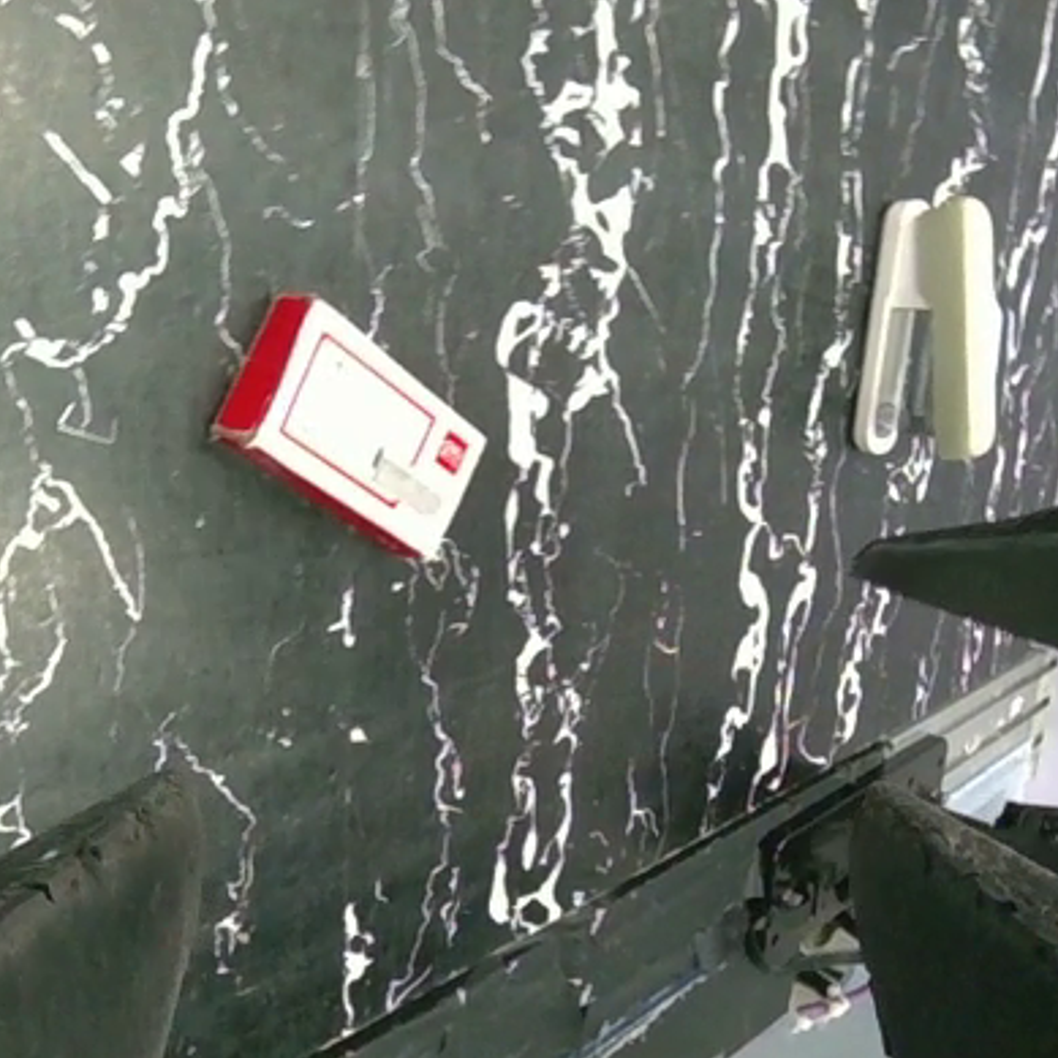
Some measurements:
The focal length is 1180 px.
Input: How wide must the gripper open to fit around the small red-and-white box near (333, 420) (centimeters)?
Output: 4.0 cm
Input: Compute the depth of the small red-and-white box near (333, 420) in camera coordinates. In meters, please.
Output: 0.277 m
